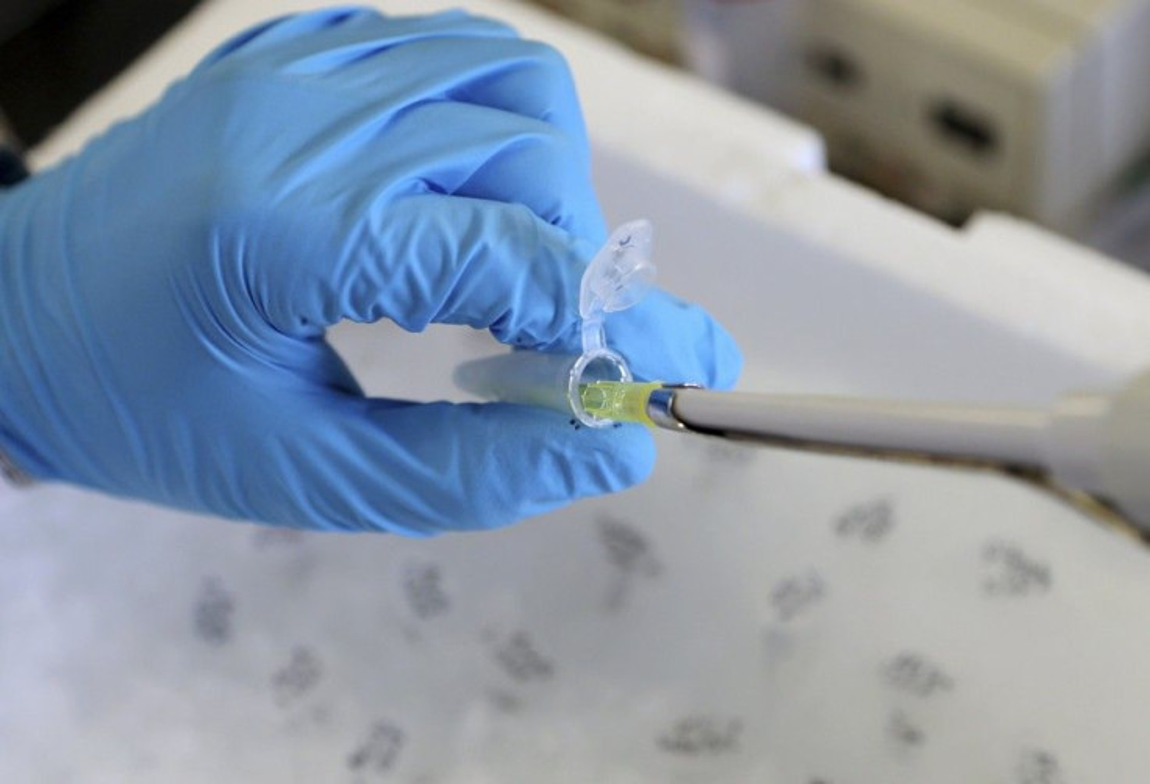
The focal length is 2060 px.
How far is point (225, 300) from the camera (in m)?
0.354
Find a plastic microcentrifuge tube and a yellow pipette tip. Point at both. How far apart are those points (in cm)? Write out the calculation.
Plastic microcentrifuge tube: at (596, 358), depth ≈ 34.8 cm
Yellow pipette tip: at (617, 400), depth ≈ 33.6 cm
Offset in the image plane ≈ 0.8 cm
Depth offset = 34.8 - 33.6 = 1.2 cm
Total distance = √(offset in the image plane² + depth offset²) = √(0.8² + 1.2²) = 1.4 cm
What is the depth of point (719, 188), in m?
0.422
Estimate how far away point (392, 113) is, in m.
0.365
